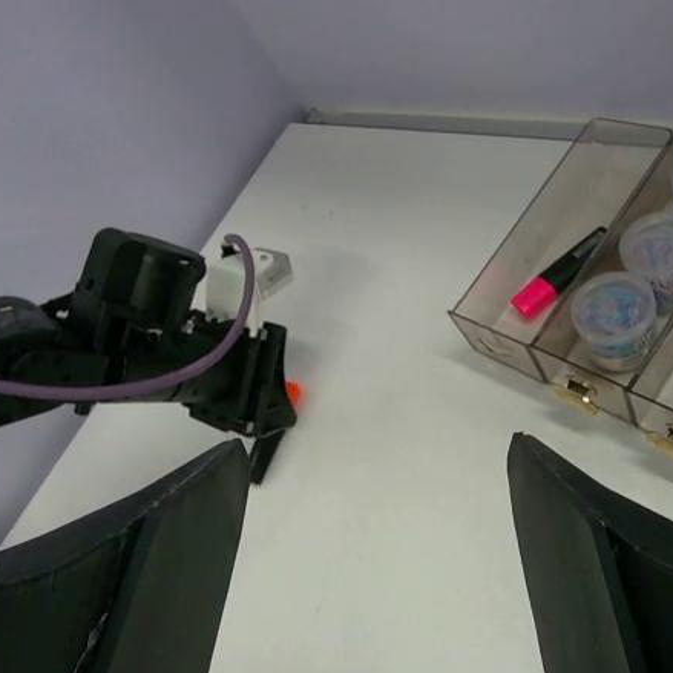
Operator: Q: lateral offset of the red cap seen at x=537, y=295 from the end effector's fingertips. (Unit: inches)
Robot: 5.0in right
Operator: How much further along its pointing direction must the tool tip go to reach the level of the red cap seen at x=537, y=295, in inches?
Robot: 12.0in
